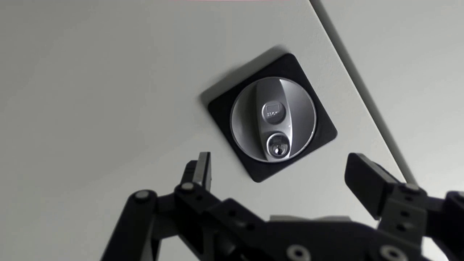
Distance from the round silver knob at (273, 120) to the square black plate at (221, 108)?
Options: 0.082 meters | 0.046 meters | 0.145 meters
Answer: 0.046 meters
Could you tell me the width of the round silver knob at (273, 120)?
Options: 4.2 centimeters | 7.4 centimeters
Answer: 7.4 centimeters
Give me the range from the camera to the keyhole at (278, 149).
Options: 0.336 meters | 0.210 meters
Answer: 0.210 meters
